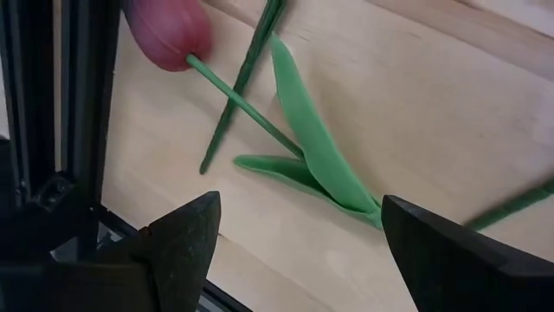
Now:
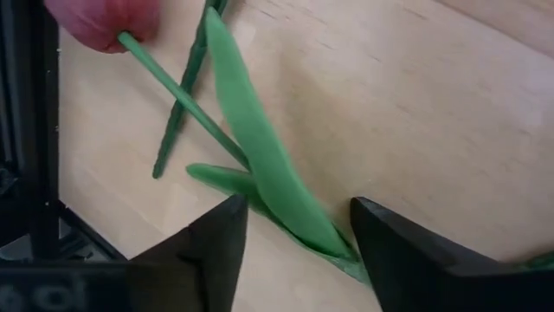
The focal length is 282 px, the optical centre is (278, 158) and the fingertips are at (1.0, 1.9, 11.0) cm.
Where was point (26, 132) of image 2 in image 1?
[85, 142]
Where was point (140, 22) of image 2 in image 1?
[202, 46]
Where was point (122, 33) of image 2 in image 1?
[189, 55]
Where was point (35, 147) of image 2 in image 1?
[89, 155]
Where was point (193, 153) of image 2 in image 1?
[237, 148]
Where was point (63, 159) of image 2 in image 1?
[110, 164]
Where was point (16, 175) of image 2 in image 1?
[72, 182]
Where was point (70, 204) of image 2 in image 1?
[112, 207]
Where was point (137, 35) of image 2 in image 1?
[198, 56]
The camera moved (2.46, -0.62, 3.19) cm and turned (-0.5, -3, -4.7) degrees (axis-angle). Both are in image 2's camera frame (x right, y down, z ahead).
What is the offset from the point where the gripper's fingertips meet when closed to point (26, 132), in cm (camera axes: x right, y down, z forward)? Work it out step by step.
In image 1: (85, 142)
Lens distortion: small
Corrected for the turn = (85, 142) rotated by (0.5, 3, 4.7) degrees = (108, 125)
Parallax in x = 108 - 26 = 82 px
Pixels from centre = 108 - 278 = -170 px
Depth = (focal length * move right - pixels from centre * move ahead) / parallax = (282 * 2.46 - (-170) * 3.19) / 82 = (693.72 - (-542.3)) / 82 = 1236.02 / 82 = 15.1 cm
Right of the camera: about -13.7 cm
Down from the camera: about -1.4 cm
Offset = (right, down, depth) - fingertips = (-13.7, -1.4, 15.1) - (1.0, 1.9, 11.0) = (-14.7, -3.3, 4.1) cm
Would the fingertips close on that exact spot? no
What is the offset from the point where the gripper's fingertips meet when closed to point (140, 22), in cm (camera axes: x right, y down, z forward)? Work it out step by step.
In image 1: (202, 46)
Lens distortion: small
Corrected for the turn = (202, 46) rotated by (0.5, 3, 4.7) degrees = (227, 39)
Parallax in x = 227 - 140 = 87 px
Pixels from centre = 227 - 278 = -51 px
Depth = (focal length * move right - pixels from centre * move ahead) / parallax = (282 * 2.46 - (-51) * 3.19) / 87 = (693.72 - (-162.69)) / 87 = 856.41 / 87 = 9.8 cm
Right of the camera = (x - centre x) * depth / focal length = (140 - 278) * 9.8 / 282 = -4.8 cm
Down from the camera = (y - centre y) * depth / focal length = (22 - 158) * 9.8 / 282 = -4.7 cm
Offset = (right, down, depth) - fingertips = (-4.8, -4.7, 9.8) - (1.0, 1.9, 11.0) = (-5.8, -6.6, -1.2) cm
Would the fingertips close on that exact spot? no
